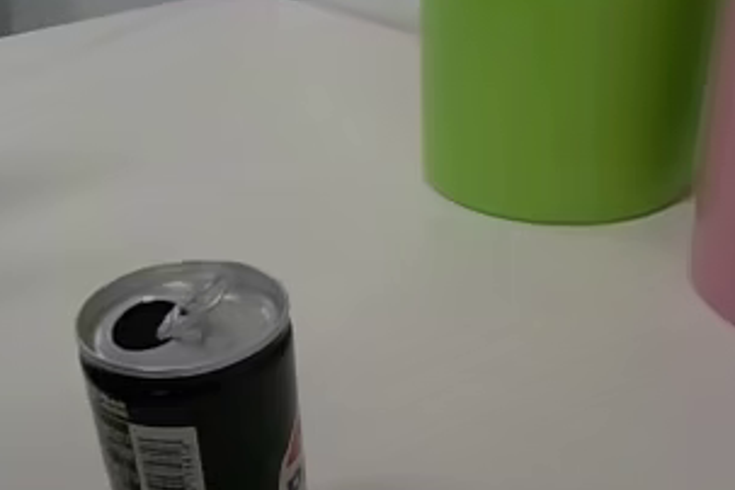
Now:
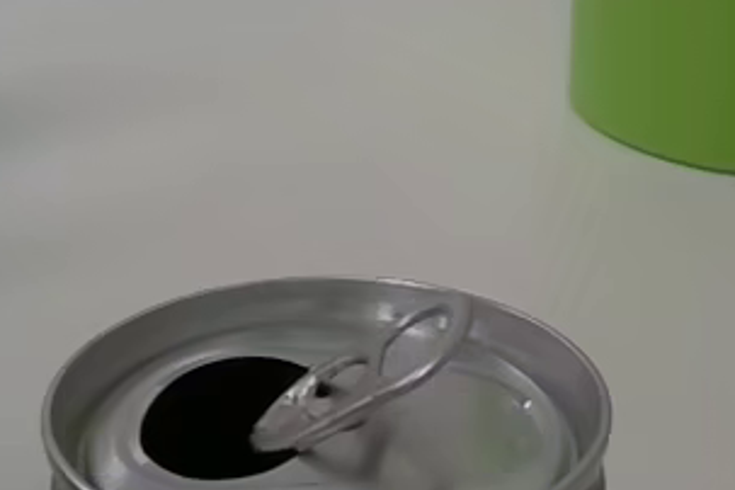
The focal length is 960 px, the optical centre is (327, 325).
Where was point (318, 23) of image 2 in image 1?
[244, 113]
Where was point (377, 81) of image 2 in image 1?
[284, 157]
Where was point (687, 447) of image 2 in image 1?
[452, 381]
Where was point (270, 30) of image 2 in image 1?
[206, 118]
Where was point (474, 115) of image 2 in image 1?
[351, 182]
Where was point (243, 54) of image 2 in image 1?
[185, 137]
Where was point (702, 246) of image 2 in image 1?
[490, 267]
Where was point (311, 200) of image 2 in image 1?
[229, 240]
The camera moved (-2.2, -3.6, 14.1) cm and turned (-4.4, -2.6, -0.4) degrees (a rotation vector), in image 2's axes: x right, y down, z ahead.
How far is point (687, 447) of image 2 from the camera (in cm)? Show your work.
Match in image 1: (452, 381)
Lens distortion: small
With the camera's turn undone = (452, 381) rotated by (4.4, 2.6, 0.4) degrees = (496, 308)
Parallax in x = 496 - 687 = -191 px
Pixels from centre = 496 - 327 = 169 px
Depth = (focal length * move right - pixels from centre * move ahead) / parallax = (960 * (-2.2) - 169 * 14.1) / (-191) = (-2112 - 2382.9) / (-191) = -4494.9 / (-191) = 23.5 cm
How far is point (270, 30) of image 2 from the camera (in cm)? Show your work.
Match in image 1: (206, 118)
Lens distortion: small
With the camera's turn undone = (206, 118) rotated by (4.4, 2.6, 0.4) degrees = (250, 40)
Parallax in x = 250 - 270 = -20 px
Pixels from centre = 250 - 327 = -77 px
Depth = (focal length * move right - pixels from centre * move ahead) / parallax = (960 * (-2.2) - (-77) * 14.1) / (-20) = (-2112 - (-1085.7)) / (-20) = -1026.3 / (-20) = 51.3 cm
